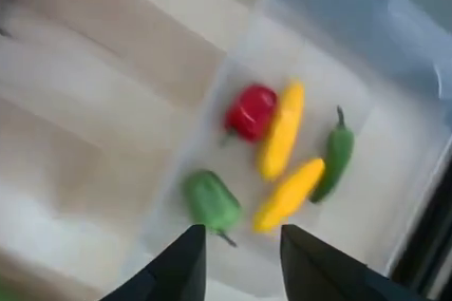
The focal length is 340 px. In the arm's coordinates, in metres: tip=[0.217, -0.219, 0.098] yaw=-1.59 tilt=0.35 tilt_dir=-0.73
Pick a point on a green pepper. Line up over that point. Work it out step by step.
Green pepper: pixel (212, 202)
Spot straight below the gripper: (202, 202)
Offset right in the image ≈ 0.006 m
Offset up in the image ≈ 0.000 m
Image right, in the arm's axes = (cos(yaw), sin(yaw)) = (cos(-1.59), sin(-1.59)) = (-0.019, -1.000)
Image up, in the arm's axes = (-sin(yaw), cos(yaw)) = (1.000, -0.019)
Move = offset right * image right + offset up * image up = 0.006 * (-0.019, -1.000) + 0.000 * (1.000, -0.019) = (0.000, -0.006) m
Goal = tip + move = (0.217, -0.219) + (0.000, -0.006) = (0.217, -0.225) m
Distance to move = sqrt(0.000^2 + (-0.006)^2) = 0.006 m
Lined up before moving (within 0.02 m)? 0.006 < 0.02, so yes
